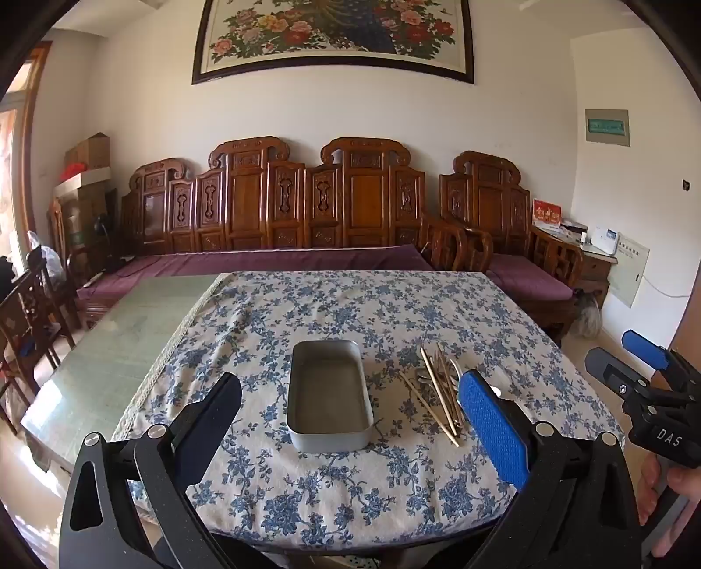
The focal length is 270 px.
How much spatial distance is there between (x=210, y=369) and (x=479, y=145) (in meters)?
1.85

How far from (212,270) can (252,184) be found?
1.901ft

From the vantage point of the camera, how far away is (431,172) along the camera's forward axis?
1492 millimetres

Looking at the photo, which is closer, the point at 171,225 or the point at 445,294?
the point at 445,294

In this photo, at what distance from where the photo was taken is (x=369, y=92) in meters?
1.27

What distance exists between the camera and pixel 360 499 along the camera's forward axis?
0.932 ft

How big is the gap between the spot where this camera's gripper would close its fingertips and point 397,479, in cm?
29.1

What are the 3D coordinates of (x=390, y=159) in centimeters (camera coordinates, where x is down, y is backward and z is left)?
(-80.9, -142.1, -23.6)

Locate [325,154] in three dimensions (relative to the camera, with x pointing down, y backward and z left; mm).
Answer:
(-831, -1396, 142)

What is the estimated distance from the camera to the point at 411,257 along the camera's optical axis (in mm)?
1380

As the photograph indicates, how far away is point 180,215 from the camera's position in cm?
143.7

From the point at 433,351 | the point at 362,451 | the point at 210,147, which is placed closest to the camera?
the point at 362,451

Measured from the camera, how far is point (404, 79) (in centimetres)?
122.1

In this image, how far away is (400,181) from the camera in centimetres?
145.9

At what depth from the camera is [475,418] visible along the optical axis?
0.10 meters

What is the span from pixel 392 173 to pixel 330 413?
140.6 cm

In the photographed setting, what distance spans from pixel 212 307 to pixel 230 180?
1.07 meters

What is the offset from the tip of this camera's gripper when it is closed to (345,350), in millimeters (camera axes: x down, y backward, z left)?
(68, -386, 10)

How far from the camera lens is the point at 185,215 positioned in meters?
1.44

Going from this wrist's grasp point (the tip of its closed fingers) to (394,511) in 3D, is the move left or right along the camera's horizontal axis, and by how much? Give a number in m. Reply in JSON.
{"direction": "right", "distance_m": 0.058}

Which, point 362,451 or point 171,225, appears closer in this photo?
point 362,451

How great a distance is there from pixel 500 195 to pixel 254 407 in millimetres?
1795

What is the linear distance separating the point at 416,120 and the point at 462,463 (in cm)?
169.9

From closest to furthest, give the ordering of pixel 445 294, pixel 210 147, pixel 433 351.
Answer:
pixel 433 351 < pixel 445 294 < pixel 210 147

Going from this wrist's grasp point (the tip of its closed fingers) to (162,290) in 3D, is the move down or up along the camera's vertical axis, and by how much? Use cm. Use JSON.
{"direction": "up", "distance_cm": 6.0}

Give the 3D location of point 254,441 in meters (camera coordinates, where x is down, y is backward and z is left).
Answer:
(0.221, -0.355, 0.148)

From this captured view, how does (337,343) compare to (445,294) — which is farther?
(445,294)
